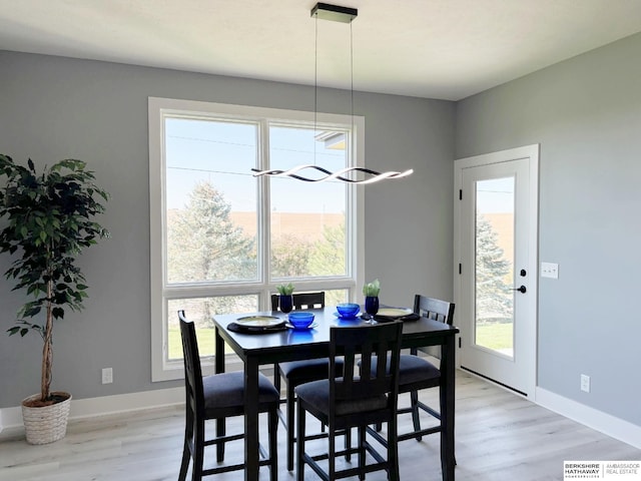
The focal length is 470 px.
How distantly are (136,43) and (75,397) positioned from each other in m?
2.62

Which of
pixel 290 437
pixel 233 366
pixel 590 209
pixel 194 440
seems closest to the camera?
pixel 194 440

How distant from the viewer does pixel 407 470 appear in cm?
283

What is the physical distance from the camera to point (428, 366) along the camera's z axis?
9.39 ft

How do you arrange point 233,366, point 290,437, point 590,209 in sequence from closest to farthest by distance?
point 290,437 → point 590,209 → point 233,366

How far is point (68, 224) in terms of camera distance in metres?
3.10

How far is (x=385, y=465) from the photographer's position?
7.86ft

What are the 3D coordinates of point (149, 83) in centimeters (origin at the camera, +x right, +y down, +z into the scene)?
(-134, -123, 373)

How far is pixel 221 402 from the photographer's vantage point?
239cm

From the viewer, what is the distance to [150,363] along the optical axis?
378 cm

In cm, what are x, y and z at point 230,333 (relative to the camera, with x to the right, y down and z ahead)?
(-49, 51, 260)

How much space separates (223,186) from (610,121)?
2.96m

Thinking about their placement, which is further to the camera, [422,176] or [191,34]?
[422,176]

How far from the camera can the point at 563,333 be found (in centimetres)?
364

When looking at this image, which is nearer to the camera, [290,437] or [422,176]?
[290,437]

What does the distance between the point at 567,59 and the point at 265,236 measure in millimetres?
2751

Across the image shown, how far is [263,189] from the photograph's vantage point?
4.14m

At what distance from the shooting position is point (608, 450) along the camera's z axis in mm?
3041

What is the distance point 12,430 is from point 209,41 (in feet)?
10.00

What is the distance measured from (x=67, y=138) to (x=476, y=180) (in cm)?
352

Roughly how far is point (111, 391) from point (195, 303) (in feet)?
3.00

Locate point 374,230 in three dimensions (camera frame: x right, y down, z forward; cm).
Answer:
(51, -9, 449)

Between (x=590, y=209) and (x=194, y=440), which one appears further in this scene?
(x=590, y=209)
